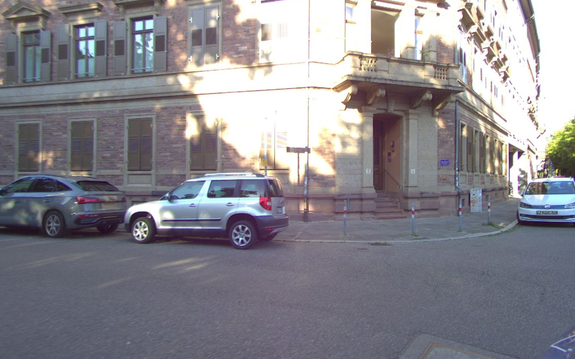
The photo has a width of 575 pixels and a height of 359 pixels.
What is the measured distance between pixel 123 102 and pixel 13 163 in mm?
6133

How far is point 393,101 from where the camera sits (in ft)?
42.2

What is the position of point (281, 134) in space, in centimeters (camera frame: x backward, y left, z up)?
(-1237, 21, 154)

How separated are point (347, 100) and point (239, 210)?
6.69 metres

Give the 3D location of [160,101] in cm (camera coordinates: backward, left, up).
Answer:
(-1348, 500, 296)

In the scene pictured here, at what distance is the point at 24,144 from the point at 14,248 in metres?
10.3

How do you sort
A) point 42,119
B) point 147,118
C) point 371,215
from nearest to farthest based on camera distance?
point 371,215, point 147,118, point 42,119

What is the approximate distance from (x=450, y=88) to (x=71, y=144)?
15.3 meters

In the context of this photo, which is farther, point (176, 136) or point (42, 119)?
point (42, 119)

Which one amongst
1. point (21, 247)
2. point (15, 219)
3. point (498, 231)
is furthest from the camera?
point (498, 231)

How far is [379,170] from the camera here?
14602 mm

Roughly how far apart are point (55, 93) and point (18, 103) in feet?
6.05

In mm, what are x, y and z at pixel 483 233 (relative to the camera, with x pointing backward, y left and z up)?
(-10097, -5653, -1508)

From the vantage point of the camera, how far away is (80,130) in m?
14.4

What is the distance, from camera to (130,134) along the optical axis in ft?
45.4

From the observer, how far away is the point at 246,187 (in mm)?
7837

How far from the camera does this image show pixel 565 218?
1142 cm

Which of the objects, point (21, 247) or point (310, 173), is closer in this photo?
point (21, 247)

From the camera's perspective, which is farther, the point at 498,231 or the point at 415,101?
the point at 415,101

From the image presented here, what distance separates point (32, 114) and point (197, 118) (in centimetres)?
793

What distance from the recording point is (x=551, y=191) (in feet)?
40.1

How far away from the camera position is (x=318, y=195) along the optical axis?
12163mm

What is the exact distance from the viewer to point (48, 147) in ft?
48.7
